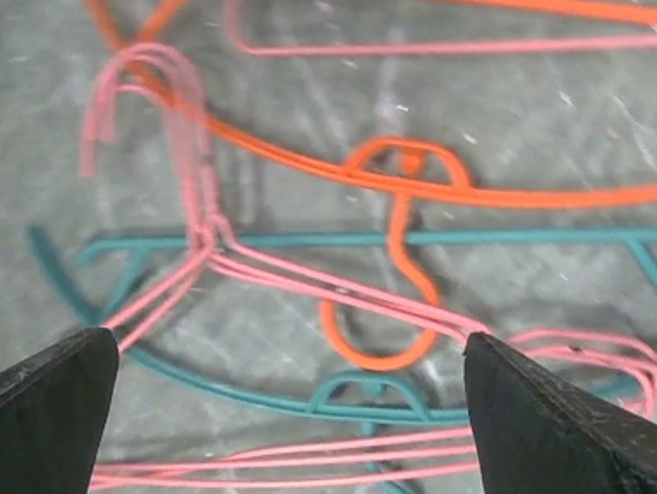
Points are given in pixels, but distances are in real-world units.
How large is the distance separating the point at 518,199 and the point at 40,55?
27.4 cm

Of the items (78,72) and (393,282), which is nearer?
(393,282)

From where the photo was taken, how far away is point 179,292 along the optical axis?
35.3cm

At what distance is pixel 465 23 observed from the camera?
32.3 centimetres

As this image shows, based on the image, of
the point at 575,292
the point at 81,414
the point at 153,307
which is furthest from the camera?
the point at 153,307

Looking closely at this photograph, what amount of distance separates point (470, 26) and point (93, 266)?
0.243m

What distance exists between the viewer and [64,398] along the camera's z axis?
122 millimetres

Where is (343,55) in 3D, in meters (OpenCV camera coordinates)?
(0.008, -0.095, 0.338)

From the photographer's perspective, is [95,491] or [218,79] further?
[95,491]

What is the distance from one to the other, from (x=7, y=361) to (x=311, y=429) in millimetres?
197

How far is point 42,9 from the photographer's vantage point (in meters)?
0.374

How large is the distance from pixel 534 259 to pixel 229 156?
0.543 ft

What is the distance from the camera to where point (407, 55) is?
33.1 centimetres

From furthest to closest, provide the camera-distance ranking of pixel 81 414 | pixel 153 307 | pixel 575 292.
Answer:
pixel 153 307
pixel 575 292
pixel 81 414

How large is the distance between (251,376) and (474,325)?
0.128 metres

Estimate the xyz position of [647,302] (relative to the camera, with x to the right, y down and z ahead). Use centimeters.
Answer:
(15.1, 2.6, 31.9)

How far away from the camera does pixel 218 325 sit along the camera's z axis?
37.3 cm

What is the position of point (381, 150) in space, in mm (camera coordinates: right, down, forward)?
(26, -48, 337)

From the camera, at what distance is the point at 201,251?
13.41 inches

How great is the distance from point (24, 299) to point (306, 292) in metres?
0.186

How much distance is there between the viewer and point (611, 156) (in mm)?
315

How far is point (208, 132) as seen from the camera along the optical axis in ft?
1.182

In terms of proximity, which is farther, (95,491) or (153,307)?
(95,491)
